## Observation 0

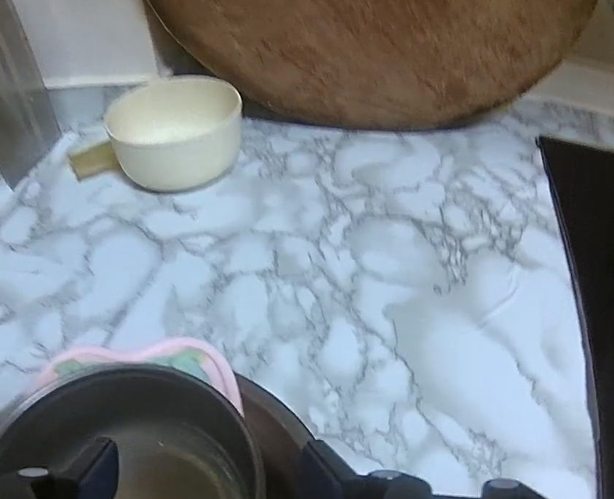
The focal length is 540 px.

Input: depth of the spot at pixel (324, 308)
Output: About 34.8 centimetres from the camera.
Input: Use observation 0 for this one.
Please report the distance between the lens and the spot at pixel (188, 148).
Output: 39.1 centimetres from the camera.
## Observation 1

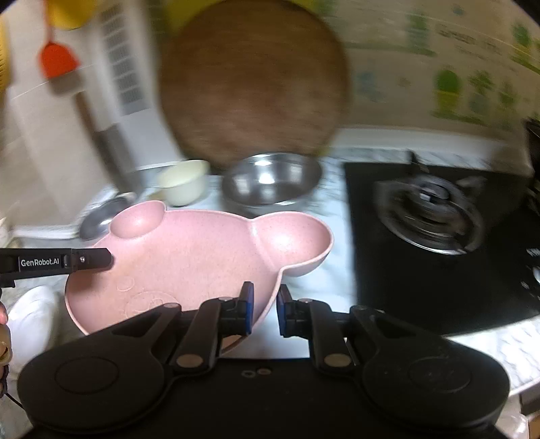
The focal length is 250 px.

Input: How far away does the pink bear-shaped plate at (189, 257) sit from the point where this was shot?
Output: Maybe 21.0 centimetres.
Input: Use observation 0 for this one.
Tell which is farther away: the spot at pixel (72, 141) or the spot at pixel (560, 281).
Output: The spot at pixel (72, 141) lies farther out.
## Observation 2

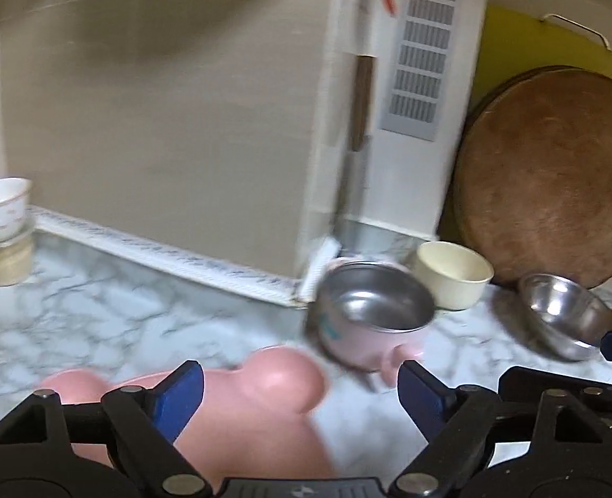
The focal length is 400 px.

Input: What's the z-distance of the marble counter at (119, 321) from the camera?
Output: Looks like 42.1 centimetres.
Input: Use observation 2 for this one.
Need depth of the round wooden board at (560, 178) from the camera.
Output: Approximately 49.2 centimetres.
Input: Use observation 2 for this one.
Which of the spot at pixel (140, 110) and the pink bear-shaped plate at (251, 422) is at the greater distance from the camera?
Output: It's the spot at pixel (140, 110).
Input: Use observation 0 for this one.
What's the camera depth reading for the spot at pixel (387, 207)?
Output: 42.0 centimetres, roughly.
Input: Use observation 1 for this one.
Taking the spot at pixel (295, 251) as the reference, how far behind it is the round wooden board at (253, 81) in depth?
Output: I'd say 21.3 centimetres.
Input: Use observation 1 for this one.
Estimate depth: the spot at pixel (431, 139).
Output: Around 51.5 centimetres.
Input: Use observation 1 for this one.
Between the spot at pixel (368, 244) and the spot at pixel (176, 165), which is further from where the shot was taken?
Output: the spot at pixel (176, 165)
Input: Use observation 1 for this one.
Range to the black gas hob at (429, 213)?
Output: Its depth is about 32.1 centimetres.
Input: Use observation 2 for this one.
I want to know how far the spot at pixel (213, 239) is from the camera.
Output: Approximately 41.9 centimetres.
